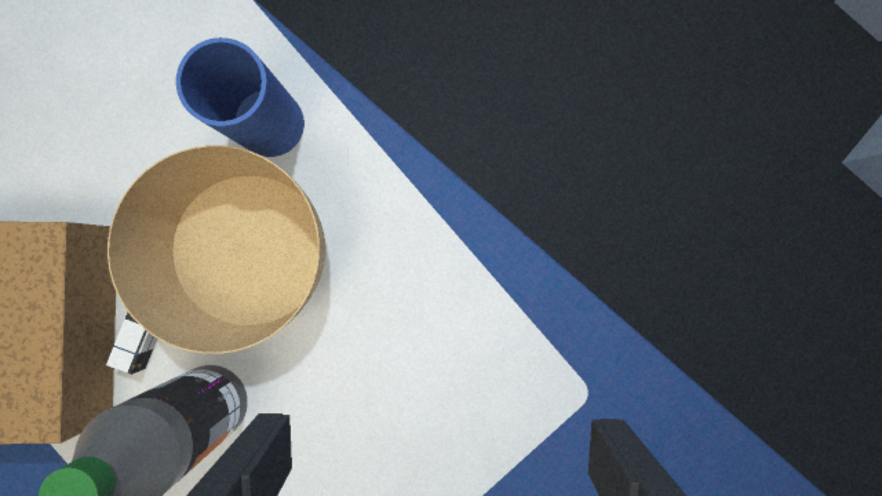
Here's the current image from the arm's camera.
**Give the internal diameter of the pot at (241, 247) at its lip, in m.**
0.15m

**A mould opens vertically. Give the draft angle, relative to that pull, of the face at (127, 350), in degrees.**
90°

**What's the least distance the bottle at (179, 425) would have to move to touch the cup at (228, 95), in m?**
0.18m

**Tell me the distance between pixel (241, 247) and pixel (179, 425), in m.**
0.15m

